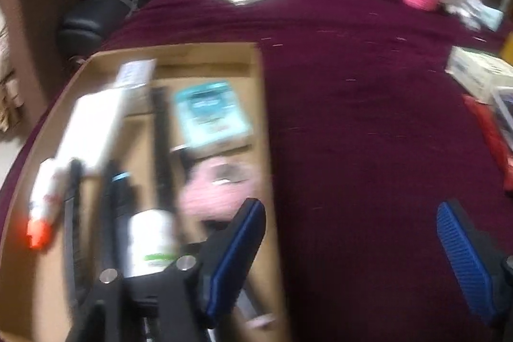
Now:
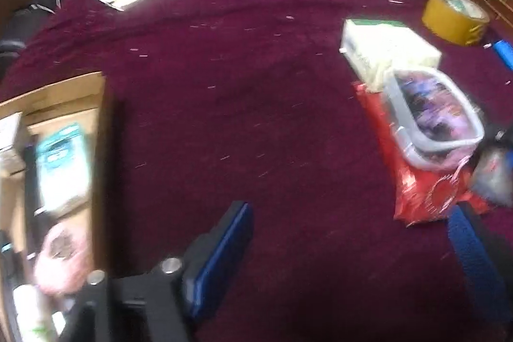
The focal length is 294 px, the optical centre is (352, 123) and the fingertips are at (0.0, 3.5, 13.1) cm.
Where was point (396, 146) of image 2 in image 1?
[502, 140]
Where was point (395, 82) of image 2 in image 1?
[498, 96]
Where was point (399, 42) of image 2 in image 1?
[499, 67]
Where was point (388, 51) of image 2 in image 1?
[495, 72]
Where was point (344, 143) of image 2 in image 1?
[462, 137]
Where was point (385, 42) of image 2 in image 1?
[490, 66]
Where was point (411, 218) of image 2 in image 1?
out of view
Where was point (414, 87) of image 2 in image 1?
[512, 100]
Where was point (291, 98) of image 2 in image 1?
[416, 99]
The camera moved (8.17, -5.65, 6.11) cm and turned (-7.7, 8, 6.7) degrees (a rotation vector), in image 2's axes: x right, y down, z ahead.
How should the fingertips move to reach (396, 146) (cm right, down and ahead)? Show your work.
In image 1: (502, 140)
Lens distortion: large, but it has little effect on this depth
Corrected for the turn = (502, 140) rotated by (7.7, -8, -6.7) degrees = (453, 86)
Disparity in y = 86 − 146 = -60 px
Pixels from centre = 86 − 123 = -37 px
Depth = (focal length × move down − pixels from centre × move ahead) / disparity = (294 × (-5.65) − (-37) × 6.11) / (-60) = (-1661.1 − (-226.07)) / (-60) = -1435.03 / (-60) = 23.9 cm
Right of the camera = (x − centre x) × depth / focal length = (396 − 352) × 23.9 / 294 = 3.6 cm
Down from the camera = (y − centre y) × depth / focal length = (146 − 123) × 23.9 / 294 = 1.9 cm
Offset = (right, down, depth) − fingertips = (3.6, 1.9, 23.9) − (0.0, 3.5, 13.1) = (3.6, -1.6, 10.8) cm
Is that point where the fingertips would close? no
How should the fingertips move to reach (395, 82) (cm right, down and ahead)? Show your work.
In image 1: (498, 96)
Lens distortion: too large to triangulate
Depth by eye ≈ 25.4 cm
Right of the camera = (x − centre x) × depth / focal length = (395 − 352) × 25.4 / 294 = 3.7 cm
Down from the camera = (y − centre y) × depth / focal length = (82 − 123) × 25.4 / 294 = -3.5 cm
Offset = (right, down, depth) − fingertips = (3.7, -3.5, 25.4) − (0.0, 3.5, 13.1) = (3.7, -7.0, 12.3) cm
Is that point where the fingertips would close? no
